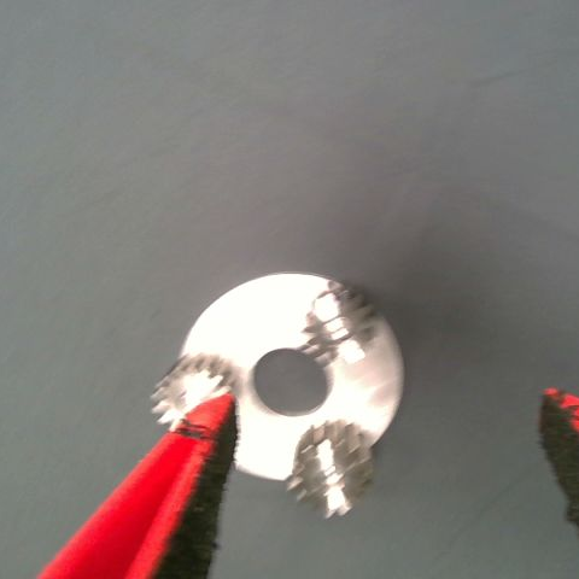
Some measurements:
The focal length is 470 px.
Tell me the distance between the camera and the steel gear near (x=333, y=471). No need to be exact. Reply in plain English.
I'd estimate 279 millimeters.

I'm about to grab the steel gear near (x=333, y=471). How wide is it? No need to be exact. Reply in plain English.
Probably around 49 millimeters.

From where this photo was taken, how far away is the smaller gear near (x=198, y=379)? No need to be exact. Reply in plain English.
The camera is 259 millimeters from the smaller gear near (x=198, y=379).

